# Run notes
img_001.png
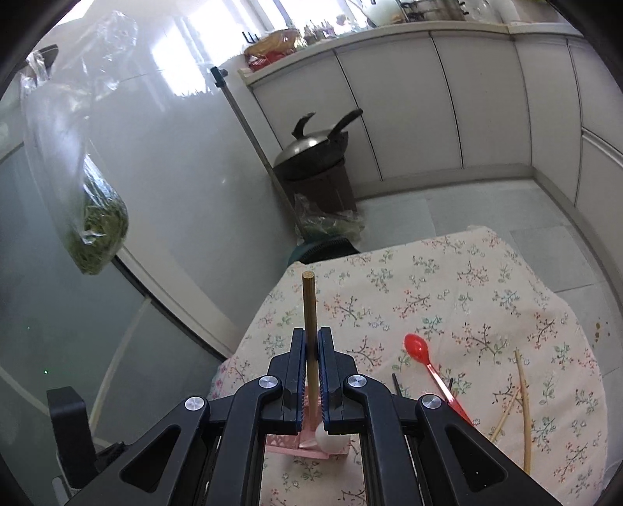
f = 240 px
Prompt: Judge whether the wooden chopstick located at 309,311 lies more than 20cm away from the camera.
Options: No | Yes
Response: No

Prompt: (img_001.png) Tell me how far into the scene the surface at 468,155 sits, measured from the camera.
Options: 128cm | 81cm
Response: 81cm

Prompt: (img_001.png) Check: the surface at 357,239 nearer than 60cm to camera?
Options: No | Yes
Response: No

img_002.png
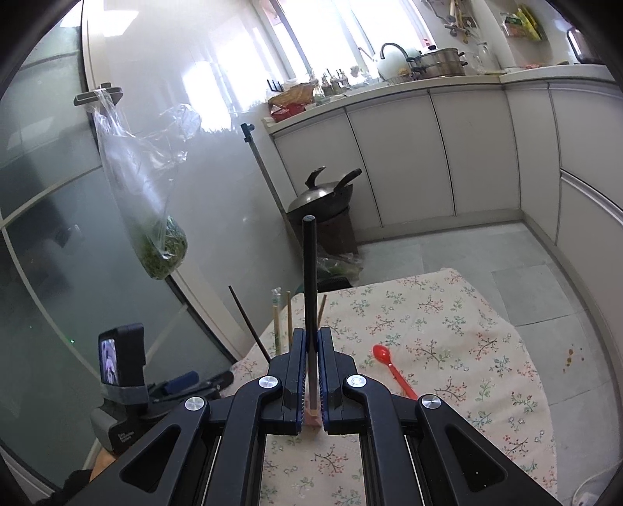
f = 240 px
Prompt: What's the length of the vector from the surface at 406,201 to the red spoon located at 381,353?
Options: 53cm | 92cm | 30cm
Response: 92cm

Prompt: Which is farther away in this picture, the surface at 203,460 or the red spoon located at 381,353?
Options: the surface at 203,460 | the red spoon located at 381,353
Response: the red spoon located at 381,353

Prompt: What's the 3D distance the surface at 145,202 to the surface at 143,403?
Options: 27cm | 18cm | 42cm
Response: 27cm

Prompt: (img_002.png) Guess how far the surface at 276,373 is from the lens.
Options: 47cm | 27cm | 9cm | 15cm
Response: 9cm

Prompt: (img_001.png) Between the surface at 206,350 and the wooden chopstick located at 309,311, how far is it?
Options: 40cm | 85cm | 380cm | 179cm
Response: 40cm

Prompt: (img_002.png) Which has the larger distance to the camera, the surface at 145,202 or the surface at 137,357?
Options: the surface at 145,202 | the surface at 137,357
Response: the surface at 145,202

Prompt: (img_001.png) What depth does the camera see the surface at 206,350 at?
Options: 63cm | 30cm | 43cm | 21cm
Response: 43cm

